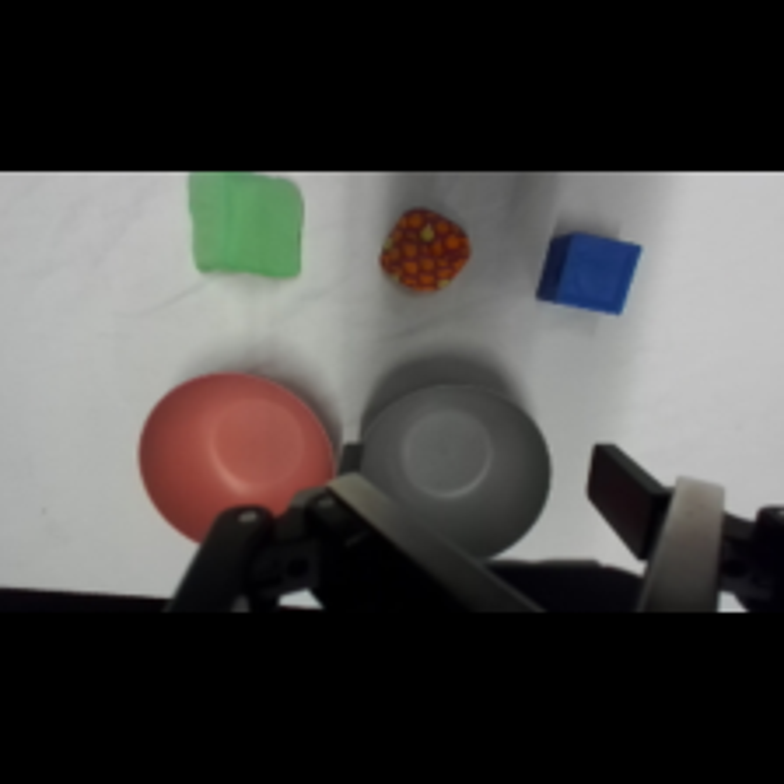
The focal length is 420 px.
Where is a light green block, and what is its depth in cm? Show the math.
Position in the image: (246, 222)
Opposite edges: (194, 224), (302, 224)
Size in pixels = 302 - 194 = 108 px
Actual size ≈ 8.9 cm
Distance = focal length * actual size / size in pixels = 420 * 8.9 / 108 = 34.6 cm
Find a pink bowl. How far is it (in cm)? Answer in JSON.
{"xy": [232, 453], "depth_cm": 42.9}
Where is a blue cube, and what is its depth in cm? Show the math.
Position in the image: (589, 274)
Opposite edges: (546, 262), (628, 281)
Size in pixels = sqrt((628 - 546)^2 + (281 - 262)^2) = 84 px
Actual size ≈ 6.5 cm
Distance = focal length * actual size / size in pixels = 420 * 6.5 / 84 = 32.5 cm
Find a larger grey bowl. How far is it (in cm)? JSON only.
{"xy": [456, 456], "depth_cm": 42.6}
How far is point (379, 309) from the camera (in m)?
0.395
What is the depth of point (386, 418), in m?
0.387
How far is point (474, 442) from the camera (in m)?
0.421
